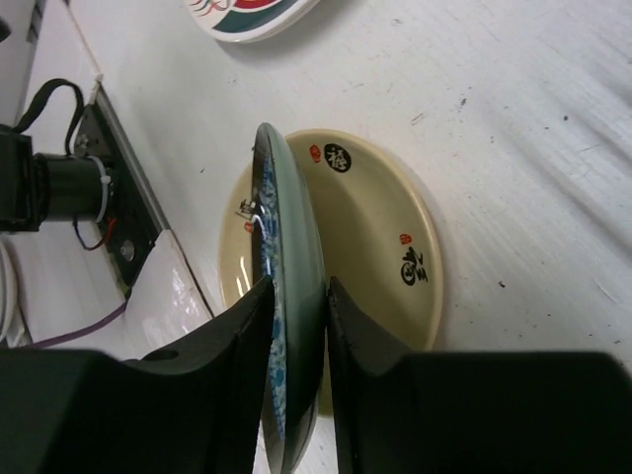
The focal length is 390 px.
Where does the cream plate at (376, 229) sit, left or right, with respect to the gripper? right
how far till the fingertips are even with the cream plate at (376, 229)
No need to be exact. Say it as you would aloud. five centimetres
